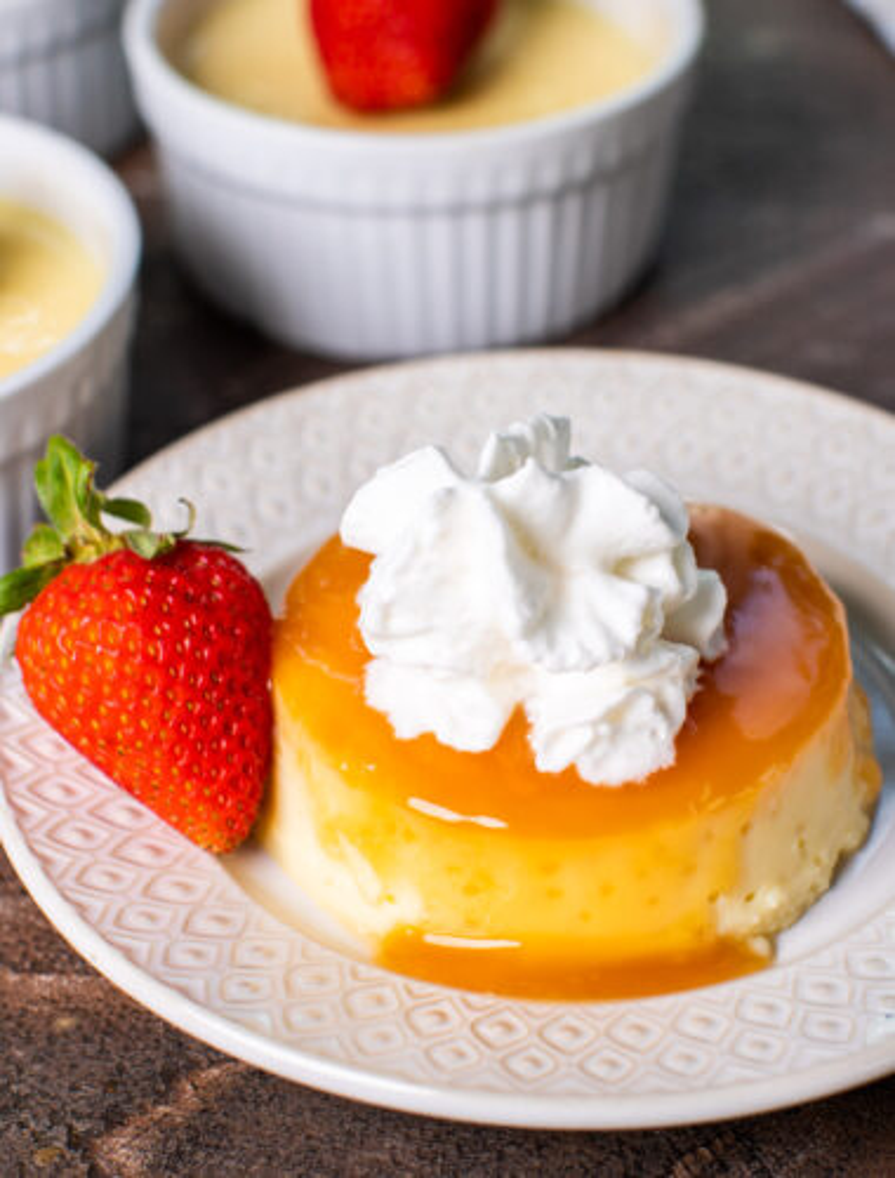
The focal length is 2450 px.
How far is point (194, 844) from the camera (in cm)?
33.1
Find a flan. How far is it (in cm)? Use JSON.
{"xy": [561, 832], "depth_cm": 31.0}
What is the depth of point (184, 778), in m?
0.322
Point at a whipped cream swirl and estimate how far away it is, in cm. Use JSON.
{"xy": [535, 604], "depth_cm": 30.2}
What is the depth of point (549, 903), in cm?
31.6
